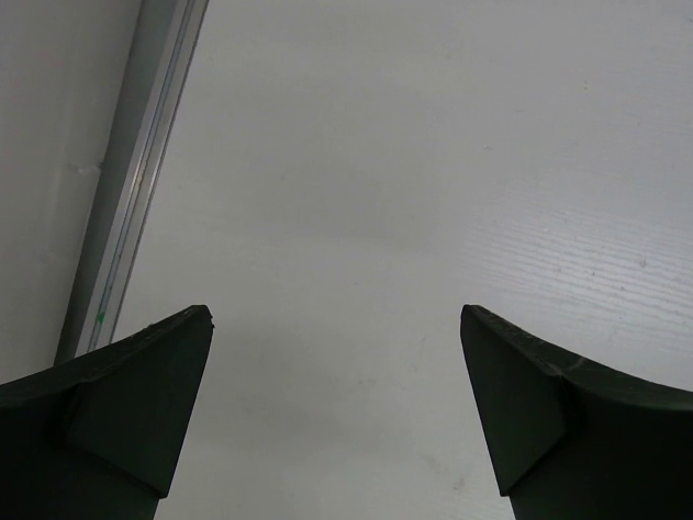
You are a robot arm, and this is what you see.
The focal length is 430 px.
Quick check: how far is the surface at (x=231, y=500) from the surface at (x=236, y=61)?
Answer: 33.9cm
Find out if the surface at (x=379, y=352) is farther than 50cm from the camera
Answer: Nope
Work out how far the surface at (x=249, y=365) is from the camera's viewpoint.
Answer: 32.0cm
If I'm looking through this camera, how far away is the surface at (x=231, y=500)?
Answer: 31.1cm
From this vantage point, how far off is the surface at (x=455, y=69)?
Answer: 32.2cm
